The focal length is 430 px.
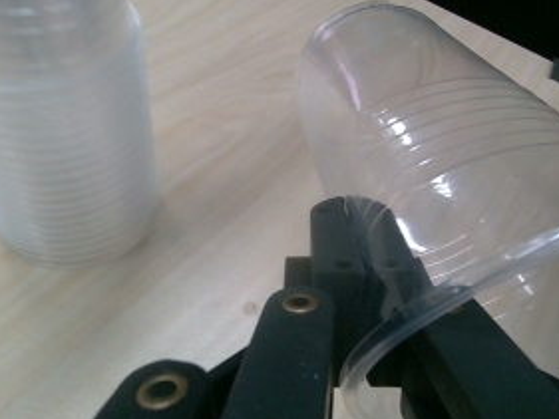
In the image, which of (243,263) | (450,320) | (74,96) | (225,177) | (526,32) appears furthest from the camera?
(526,32)

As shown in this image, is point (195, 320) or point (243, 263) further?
point (243, 263)

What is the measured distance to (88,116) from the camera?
5.73 inches

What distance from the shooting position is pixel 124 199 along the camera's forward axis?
18.2cm

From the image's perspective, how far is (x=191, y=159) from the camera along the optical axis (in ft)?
0.810

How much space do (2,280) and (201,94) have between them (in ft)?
0.520

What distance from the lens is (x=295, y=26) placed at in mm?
365

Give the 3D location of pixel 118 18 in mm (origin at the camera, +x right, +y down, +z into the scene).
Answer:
(-51, -61, 140)

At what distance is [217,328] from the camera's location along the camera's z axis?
186 millimetres

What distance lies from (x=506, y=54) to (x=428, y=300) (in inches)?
16.58

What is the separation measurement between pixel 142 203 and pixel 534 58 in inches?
15.91

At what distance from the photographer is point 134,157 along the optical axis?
0.569 ft

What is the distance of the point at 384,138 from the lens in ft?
0.310

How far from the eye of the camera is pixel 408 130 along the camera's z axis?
91 mm

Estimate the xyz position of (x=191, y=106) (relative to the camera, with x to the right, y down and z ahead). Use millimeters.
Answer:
(-55, -65, 276)

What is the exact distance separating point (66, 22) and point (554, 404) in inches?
5.60

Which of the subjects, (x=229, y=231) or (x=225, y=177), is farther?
(x=225, y=177)
